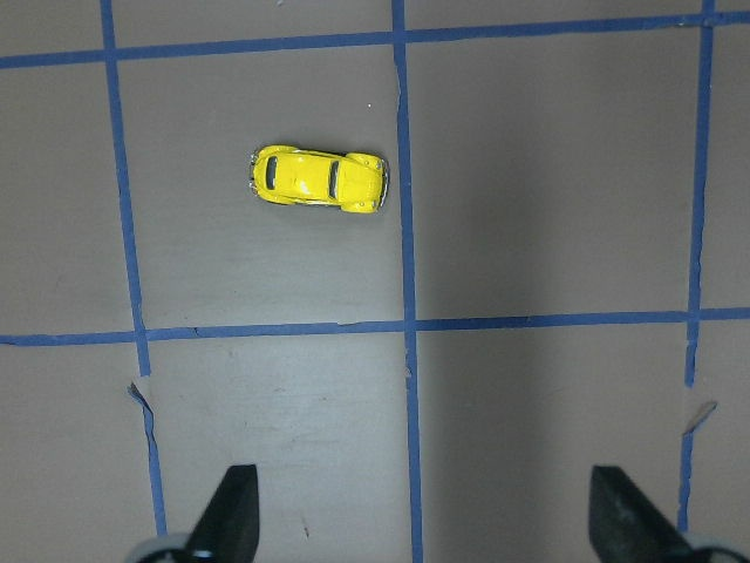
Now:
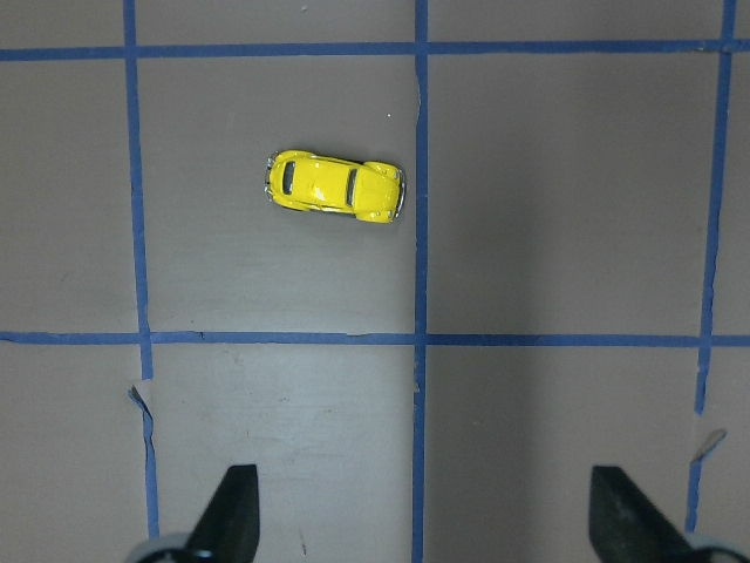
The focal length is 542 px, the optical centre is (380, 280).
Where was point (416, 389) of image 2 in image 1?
[408, 375]
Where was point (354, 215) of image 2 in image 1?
[339, 206]
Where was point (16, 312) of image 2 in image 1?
[16, 316]
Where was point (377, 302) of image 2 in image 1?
[366, 291]
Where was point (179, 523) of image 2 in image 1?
[185, 513]
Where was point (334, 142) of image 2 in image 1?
[316, 134]
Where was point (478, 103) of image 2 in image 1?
[457, 89]
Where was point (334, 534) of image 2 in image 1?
[335, 518]
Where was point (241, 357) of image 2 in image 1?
[236, 350]
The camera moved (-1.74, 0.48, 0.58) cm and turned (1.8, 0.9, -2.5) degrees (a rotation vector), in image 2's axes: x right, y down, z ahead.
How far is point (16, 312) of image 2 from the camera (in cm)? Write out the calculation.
Match in image 1: (16, 316)
Lens distortion: small
With the camera's turn undone = (16, 316) rotated by (-1.8, -0.9, 2.5) degrees = (1, 317)
Parallax in x = 1 − 16 = -15 px
Pixels from centre = 1 − 380 = -379 px
Depth = (focal length × move right − pixels from centre × move ahead) / parallax = (542 × (-1.74) − (-379) × 0.58) / (-15) = (-943.08 − (-219.82)) / (-15) = -723.26 / (-15) = 48.2 cm
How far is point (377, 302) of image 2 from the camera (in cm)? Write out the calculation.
Match in image 1: (366, 291)
Lens distortion: small
With the camera's turn undone = (366, 291) rotated by (-1.8, -0.9, 2.5) degrees = (357, 307)
Parallax in x = 357 − 377 = -20 px
Pixels from centre = 357 − 380 = -23 px
Depth = (focal length × move right − pixels from centre × move ahead) / parallax = (542 × (-1.74) − (-23) × 0.58) / (-20) = (-943.08 − (-13.34)) / (-20) = -929.74 / (-20) = 46.5 cm
